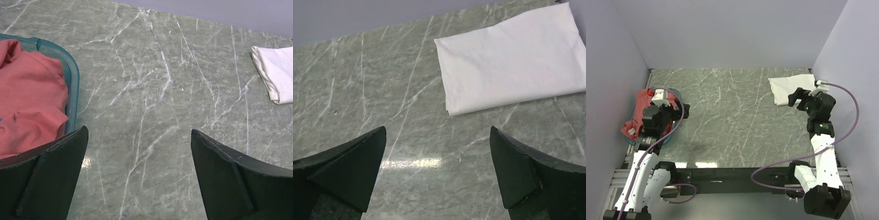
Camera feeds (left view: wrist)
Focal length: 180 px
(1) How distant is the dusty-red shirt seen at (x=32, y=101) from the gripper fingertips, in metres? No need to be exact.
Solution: about 0.19 m
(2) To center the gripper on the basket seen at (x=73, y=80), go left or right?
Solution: left
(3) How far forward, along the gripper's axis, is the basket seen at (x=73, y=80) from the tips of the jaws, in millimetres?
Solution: about 156 mm
